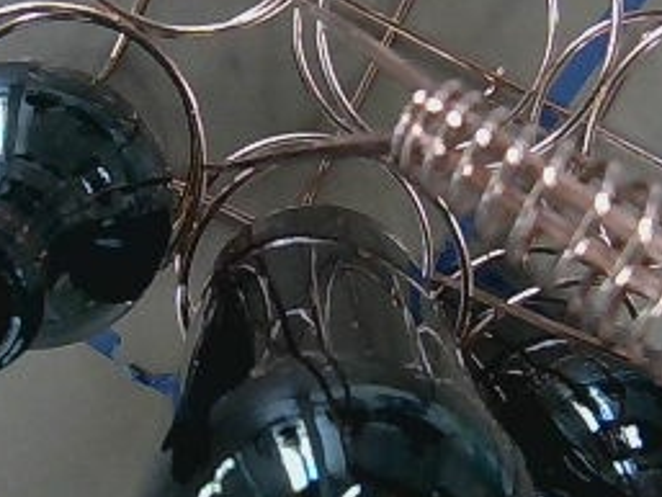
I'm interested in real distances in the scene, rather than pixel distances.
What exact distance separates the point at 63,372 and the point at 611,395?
0.23 meters

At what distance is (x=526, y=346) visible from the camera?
343 mm

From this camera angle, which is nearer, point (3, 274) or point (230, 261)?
point (3, 274)

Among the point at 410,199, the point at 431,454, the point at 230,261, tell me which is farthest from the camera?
the point at 410,199

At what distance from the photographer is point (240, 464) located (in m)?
0.19

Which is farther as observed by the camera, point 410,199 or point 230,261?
point 410,199

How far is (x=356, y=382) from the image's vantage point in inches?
7.87

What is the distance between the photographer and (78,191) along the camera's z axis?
10.53 inches

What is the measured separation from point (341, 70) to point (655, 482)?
0.711ft

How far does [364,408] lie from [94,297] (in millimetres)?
108

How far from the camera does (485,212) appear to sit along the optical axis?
0.461 feet

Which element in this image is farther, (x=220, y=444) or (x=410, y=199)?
(x=410, y=199)

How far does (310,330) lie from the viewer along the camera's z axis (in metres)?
0.23

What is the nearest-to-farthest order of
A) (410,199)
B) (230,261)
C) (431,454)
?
(431,454)
(230,261)
(410,199)

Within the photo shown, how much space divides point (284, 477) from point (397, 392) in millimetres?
26

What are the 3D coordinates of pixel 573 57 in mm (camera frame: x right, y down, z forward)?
(91, -72, 459)

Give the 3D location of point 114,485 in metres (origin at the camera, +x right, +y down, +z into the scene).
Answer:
(-0.086, 0.094, 0.465)

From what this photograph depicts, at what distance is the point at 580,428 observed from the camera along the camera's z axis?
30.9cm

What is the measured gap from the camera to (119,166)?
0.28 m

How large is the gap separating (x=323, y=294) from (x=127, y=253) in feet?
0.18

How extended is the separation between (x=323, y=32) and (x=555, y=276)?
300mm

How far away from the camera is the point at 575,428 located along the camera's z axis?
1.018ft

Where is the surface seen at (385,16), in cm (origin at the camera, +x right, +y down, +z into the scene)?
(2.0, -8.6, 44.9)
